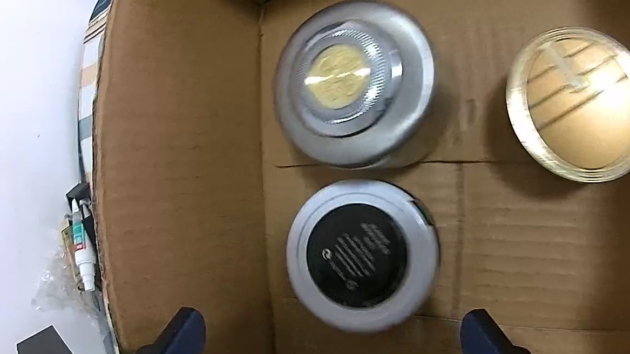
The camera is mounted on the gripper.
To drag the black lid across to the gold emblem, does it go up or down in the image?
Up.
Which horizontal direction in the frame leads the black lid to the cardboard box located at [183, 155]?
Left.
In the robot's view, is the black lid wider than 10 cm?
No.
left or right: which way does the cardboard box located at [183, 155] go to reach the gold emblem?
Right.
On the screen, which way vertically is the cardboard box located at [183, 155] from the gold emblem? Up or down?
Down.
